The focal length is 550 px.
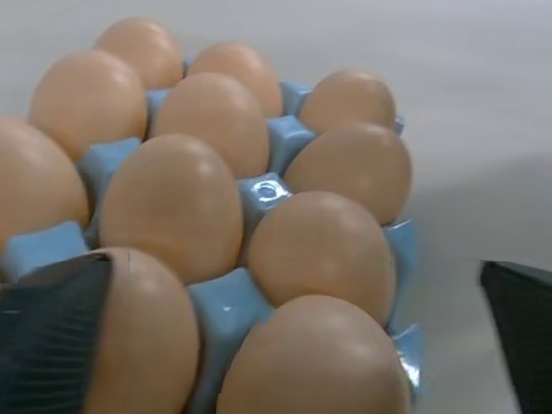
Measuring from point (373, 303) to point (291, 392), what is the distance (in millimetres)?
48

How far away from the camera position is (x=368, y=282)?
0.14 m

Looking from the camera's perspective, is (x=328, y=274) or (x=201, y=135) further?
(x=201, y=135)

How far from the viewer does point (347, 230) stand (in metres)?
0.14

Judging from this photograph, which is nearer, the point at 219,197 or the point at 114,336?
the point at 114,336

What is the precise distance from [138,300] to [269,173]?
8.6 centimetres

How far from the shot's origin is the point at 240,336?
113mm

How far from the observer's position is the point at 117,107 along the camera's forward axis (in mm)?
178

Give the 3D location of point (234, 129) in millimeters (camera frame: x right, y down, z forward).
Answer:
(-13, -25, 176)

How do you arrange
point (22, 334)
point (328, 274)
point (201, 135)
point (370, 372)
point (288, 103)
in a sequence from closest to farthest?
point (22, 334) → point (370, 372) → point (328, 274) → point (201, 135) → point (288, 103)

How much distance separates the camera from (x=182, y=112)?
6.84 inches

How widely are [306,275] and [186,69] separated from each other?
136 millimetres

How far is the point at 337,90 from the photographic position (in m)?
0.21

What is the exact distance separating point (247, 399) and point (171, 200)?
0.06 metres

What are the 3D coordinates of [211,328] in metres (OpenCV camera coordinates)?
(-0.014, 0.026, 0.114)

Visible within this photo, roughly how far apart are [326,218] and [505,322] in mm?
58

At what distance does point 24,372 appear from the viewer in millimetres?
62

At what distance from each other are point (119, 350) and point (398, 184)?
120mm

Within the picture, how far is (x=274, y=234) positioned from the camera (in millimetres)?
137

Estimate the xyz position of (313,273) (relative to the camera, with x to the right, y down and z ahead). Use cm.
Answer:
(0.9, 1.6, 12.8)

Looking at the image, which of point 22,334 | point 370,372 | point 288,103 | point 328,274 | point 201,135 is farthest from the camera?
point 288,103

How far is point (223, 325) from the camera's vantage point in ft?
0.38
